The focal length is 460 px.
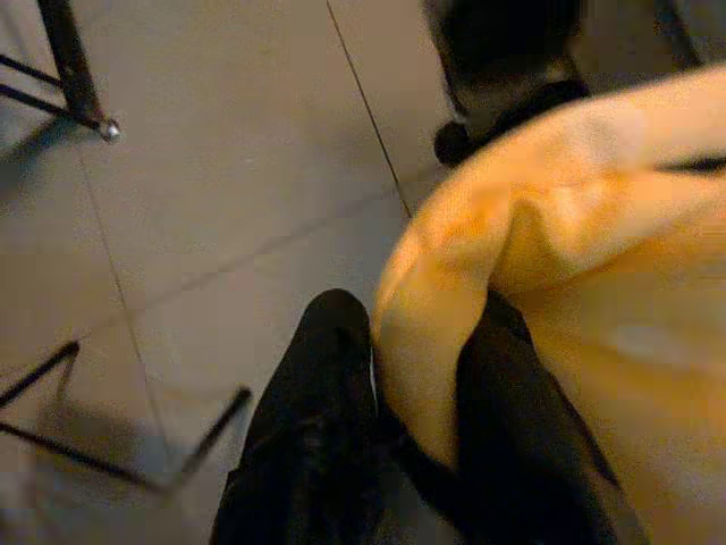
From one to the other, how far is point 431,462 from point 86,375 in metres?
0.997

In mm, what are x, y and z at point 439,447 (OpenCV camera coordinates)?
(10, 24, 62)

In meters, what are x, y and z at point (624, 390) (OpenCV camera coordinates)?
(0.048, 0.022, 0.084)

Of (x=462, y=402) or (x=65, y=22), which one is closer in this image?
(x=462, y=402)

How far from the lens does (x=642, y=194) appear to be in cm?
7.1

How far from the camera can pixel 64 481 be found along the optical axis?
2.967ft

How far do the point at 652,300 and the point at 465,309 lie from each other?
42mm

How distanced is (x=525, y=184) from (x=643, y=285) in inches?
1.24

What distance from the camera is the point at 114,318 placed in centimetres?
85.7

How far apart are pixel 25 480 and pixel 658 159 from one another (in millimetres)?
1246

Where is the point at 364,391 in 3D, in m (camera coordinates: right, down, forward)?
(0.000, 0.017, 0.063)

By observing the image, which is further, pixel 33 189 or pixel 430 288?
pixel 33 189

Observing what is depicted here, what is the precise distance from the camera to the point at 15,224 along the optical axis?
96.4cm

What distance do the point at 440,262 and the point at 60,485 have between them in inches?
44.30

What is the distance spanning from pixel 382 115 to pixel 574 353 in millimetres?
635

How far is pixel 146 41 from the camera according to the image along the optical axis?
0.846m

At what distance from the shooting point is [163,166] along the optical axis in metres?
0.830

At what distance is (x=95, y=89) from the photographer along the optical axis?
87.9 centimetres

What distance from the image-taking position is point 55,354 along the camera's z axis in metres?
0.897

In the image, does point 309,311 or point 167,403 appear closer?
point 309,311

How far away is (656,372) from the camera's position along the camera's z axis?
0.273ft
